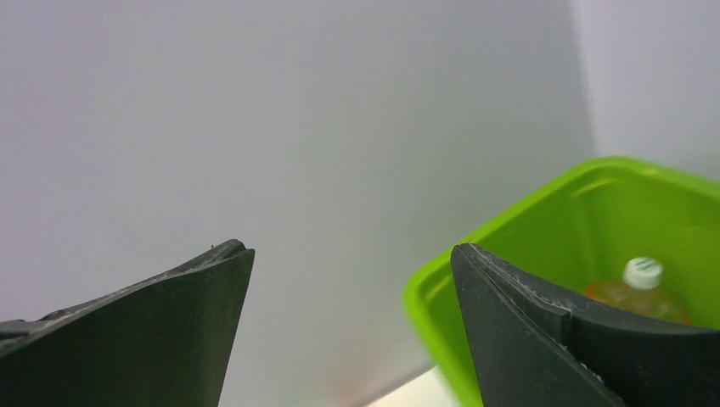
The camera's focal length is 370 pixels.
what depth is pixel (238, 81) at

418 millimetres

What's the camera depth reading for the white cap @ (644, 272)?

392 millimetres

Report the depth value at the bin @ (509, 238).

451 millimetres

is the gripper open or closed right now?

open

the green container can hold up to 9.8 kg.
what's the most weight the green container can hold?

9.8 kg

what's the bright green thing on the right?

a plastic bin

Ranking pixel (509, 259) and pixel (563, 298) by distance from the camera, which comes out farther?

pixel (509, 259)

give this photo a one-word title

reaching

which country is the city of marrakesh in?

morocco

